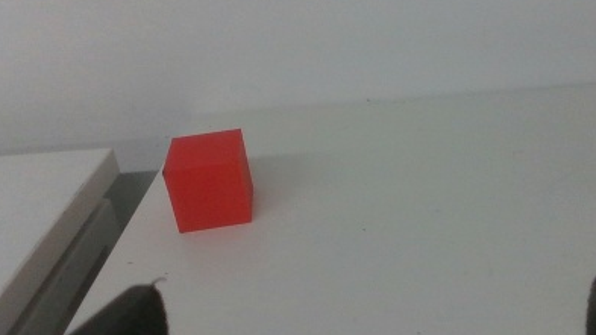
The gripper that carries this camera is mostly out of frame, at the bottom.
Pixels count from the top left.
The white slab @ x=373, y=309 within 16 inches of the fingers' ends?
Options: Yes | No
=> Yes
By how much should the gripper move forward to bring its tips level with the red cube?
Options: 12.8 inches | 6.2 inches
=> 12.8 inches
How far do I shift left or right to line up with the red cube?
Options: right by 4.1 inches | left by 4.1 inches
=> left by 4.1 inches
